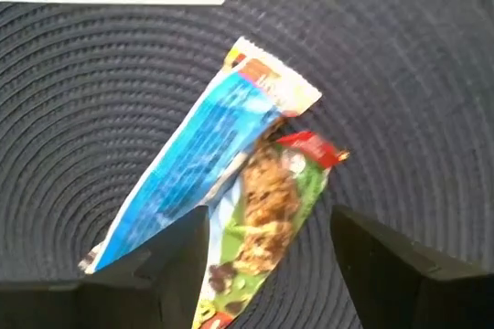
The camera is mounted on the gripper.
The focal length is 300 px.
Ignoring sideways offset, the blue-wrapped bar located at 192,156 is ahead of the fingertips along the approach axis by 0.01m.
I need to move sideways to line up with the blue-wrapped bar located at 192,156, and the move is 0.03m to the left.
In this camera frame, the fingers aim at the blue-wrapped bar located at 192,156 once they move up.
